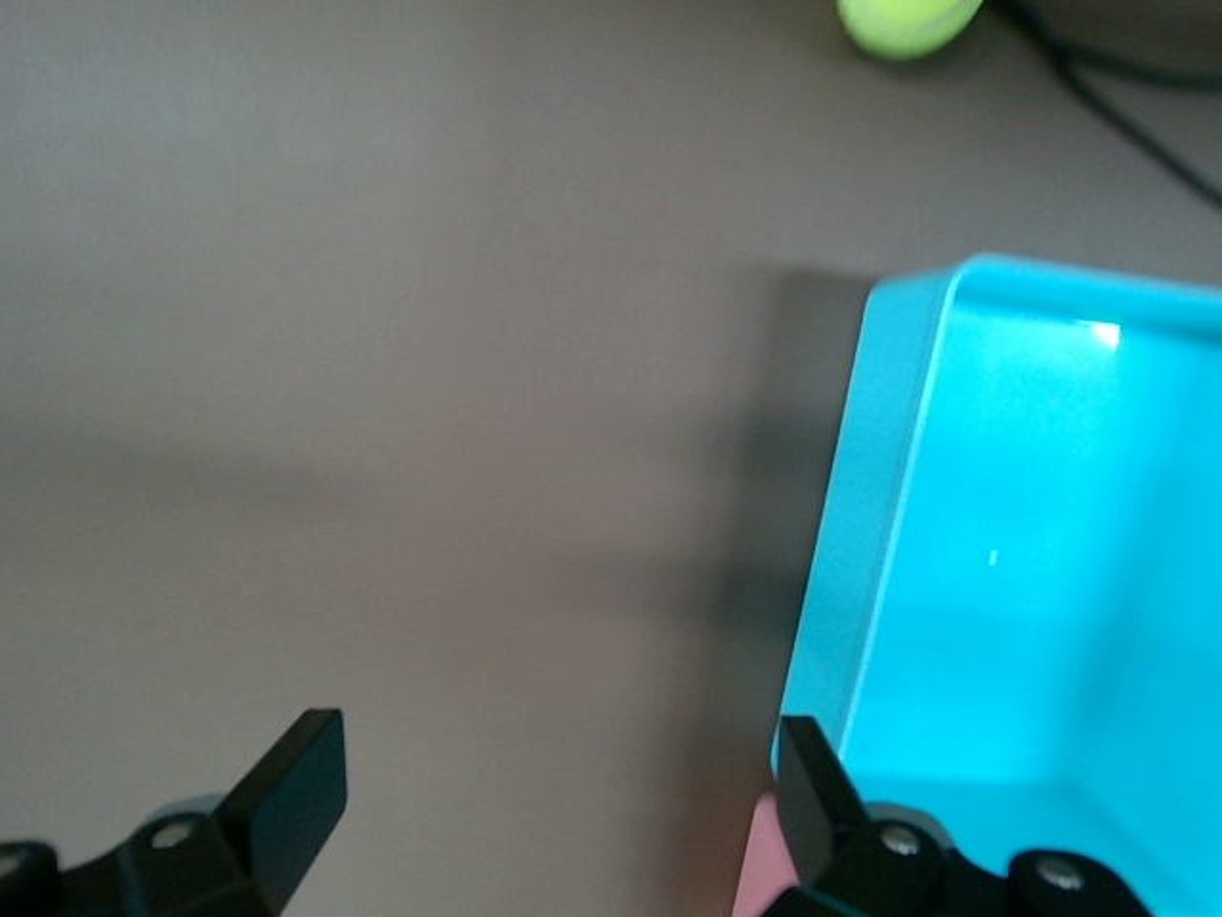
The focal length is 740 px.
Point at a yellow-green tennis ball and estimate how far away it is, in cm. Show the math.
Location: (898, 29)
Edge pixels: (846, 29), (961, 29)
Apparent span = 961 - 846 = 115 px
True span ≈ 4.9 cm
Distance from the camera = focal length × true span / apparent span = 740 × 4.9 / 115 = 31.5 cm
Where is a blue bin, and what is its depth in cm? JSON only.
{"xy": [1007, 667], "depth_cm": 46.4}
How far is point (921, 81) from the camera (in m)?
0.37
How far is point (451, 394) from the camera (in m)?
0.39
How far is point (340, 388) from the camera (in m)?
0.38
